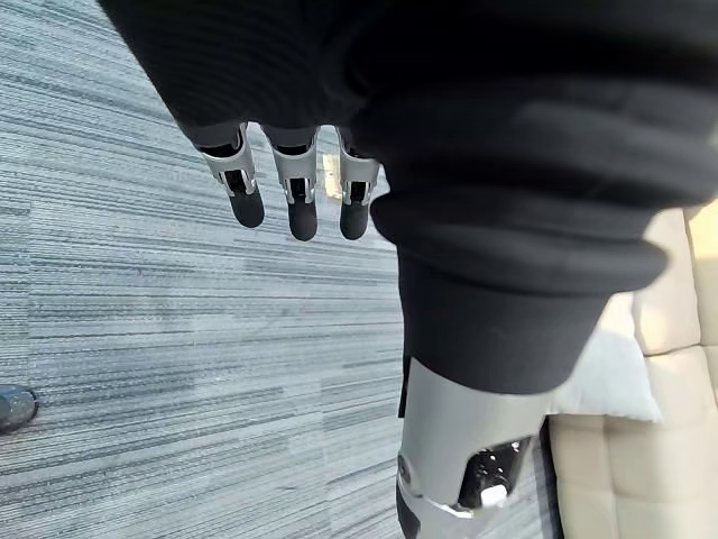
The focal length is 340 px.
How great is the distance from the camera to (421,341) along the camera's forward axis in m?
0.065

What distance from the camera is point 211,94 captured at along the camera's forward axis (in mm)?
75

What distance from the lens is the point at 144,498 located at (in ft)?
1.577

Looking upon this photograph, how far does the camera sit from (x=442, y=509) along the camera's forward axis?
0.074 m

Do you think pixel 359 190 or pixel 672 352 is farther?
pixel 672 352

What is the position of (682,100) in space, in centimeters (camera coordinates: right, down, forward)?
(4.1, -2.4, 4.4)

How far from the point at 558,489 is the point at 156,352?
1316 millimetres

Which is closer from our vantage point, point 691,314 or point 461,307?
point 461,307

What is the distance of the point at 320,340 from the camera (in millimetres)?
681

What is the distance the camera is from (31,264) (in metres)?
0.442

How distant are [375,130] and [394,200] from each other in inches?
0.46

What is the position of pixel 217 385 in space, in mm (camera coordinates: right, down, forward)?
(-248, 173, 557)

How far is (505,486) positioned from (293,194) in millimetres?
150

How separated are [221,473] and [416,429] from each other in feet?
1.975

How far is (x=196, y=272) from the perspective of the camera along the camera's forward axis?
1.828ft

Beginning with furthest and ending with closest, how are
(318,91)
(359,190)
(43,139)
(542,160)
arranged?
(43,139) > (359,190) > (318,91) > (542,160)

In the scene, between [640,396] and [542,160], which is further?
[640,396]

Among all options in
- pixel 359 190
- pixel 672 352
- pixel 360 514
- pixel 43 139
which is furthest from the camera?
pixel 672 352

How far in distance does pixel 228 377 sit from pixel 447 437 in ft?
1.889

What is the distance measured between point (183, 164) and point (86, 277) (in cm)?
22.7

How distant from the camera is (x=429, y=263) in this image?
0.057 m

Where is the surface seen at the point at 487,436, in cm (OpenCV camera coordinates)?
(2.2, 2.9, 6.4)

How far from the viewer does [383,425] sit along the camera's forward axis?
0.749 meters
